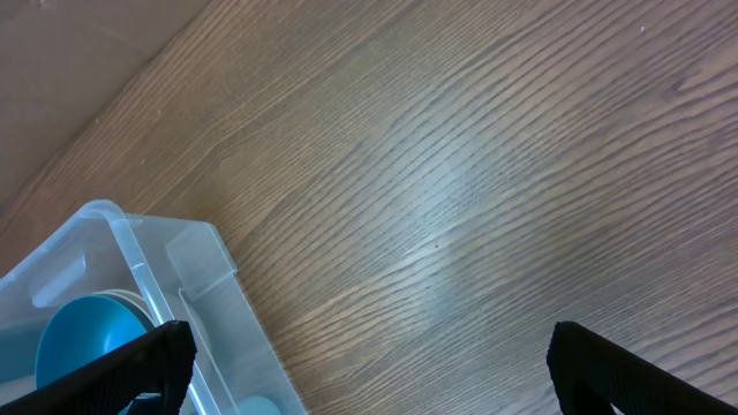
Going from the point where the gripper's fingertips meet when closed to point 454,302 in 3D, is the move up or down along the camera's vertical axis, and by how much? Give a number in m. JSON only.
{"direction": "down", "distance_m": 0.057}

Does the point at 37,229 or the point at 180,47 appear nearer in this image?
the point at 180,47

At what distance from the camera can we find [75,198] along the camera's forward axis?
50.8 centimetres

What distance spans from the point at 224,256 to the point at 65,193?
28.0cm

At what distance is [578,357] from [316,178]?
33.9 cm

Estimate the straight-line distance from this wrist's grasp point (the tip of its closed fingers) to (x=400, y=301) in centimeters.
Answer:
28.3

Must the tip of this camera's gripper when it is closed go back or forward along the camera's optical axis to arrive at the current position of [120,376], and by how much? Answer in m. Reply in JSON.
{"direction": "back", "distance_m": 0.024}

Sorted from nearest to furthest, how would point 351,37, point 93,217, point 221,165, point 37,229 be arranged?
point 93,217
point 351,37
point 221,165
point 37,229

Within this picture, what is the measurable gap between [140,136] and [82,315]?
0.22 meters

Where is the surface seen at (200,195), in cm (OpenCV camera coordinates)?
(-19.7, -1.3, 44.5)

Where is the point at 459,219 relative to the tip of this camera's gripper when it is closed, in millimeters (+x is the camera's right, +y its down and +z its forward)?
(89, -22, 258)

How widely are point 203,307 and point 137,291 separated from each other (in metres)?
0.07

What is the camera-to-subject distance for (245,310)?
42.2 cm

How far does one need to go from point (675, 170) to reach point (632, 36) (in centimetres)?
11.7

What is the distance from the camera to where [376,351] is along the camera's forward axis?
37.6 cm

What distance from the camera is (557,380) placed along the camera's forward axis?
91mm

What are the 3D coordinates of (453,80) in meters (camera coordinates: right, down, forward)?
(0.084, -0.120, 0.357)

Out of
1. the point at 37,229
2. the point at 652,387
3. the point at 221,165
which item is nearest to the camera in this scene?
the point at 652,387

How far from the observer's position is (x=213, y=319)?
432 millimetres

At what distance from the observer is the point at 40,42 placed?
1.293ft

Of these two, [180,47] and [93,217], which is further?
[180,47]

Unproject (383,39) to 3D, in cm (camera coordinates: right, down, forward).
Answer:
(1.8, -16.9, 37.8)

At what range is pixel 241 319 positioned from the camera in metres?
0.42

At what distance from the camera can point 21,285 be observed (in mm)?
362

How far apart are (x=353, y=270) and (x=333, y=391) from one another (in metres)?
0.13

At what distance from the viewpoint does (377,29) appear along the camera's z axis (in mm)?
381

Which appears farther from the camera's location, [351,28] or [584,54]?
[351,28]
